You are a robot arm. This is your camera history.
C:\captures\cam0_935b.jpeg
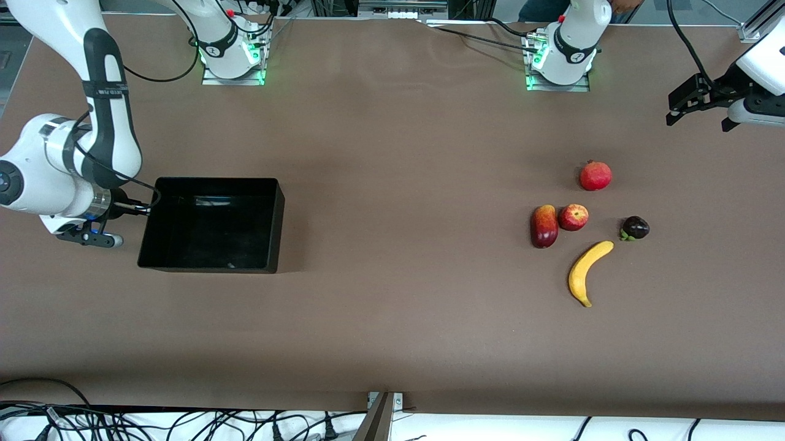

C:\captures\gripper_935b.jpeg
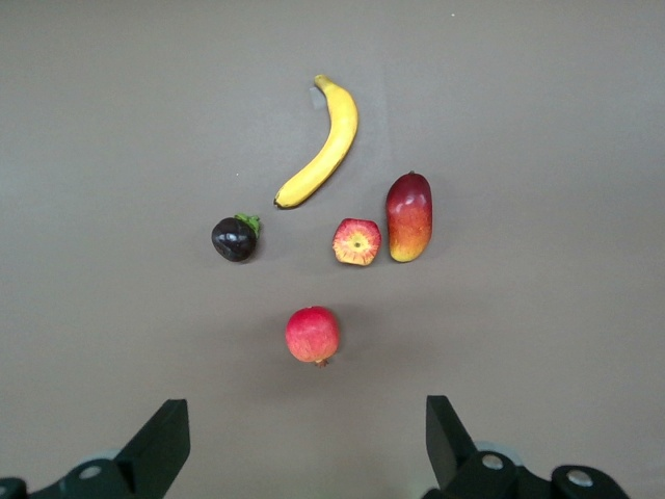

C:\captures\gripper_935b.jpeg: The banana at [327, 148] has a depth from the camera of 21.5 inches.
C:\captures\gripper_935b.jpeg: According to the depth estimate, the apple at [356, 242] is 20.9 inches from the camera.
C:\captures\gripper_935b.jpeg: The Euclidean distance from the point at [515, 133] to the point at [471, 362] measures 13.5 inches.
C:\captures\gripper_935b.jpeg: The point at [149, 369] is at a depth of 24.4 inches.
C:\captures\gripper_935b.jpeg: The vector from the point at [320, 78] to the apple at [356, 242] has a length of 9.2 inches.
